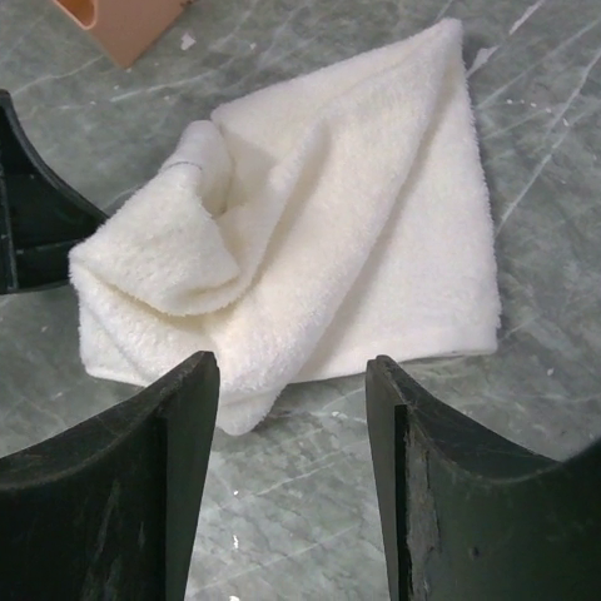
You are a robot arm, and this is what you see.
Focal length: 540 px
The real width of the towel is roughly 0.230 metres.
